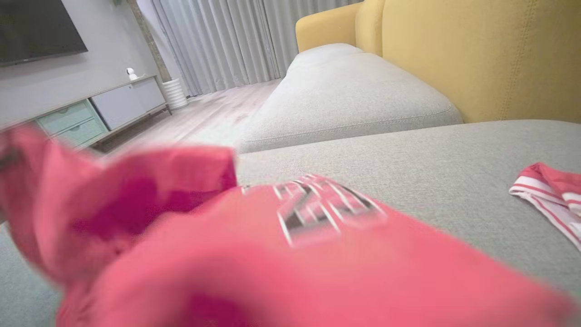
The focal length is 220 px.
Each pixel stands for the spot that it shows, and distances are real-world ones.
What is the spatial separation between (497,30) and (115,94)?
8.954 ft

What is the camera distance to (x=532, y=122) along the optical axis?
1.044ft

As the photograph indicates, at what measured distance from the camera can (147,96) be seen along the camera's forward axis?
2494mm

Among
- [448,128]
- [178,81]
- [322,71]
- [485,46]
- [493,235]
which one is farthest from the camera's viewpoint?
[178,81]

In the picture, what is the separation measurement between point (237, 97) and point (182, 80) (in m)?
1.352

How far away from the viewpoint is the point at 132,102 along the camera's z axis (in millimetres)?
2283

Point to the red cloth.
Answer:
(272, 272)

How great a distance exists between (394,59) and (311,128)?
81.9 cm

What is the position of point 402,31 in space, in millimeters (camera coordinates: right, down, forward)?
(459, -615, 898)

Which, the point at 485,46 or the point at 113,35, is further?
the point at 113,35

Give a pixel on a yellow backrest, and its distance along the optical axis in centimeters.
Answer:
(477, 59), 45.3 centimeters

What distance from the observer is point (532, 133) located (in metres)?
0.280

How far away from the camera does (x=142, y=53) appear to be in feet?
9.367

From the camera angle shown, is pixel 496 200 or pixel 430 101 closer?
pixel 496 200

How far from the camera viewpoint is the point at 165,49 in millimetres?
3232

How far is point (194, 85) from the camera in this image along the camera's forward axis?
3.675m

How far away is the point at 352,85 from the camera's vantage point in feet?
2.179

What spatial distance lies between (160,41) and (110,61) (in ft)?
3.266

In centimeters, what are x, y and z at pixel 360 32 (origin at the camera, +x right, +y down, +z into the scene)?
(60.0, -128.9, 191.4)

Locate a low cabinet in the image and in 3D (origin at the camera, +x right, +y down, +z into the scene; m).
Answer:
(91, 114), at (-1.733, -0.584, 1.881)
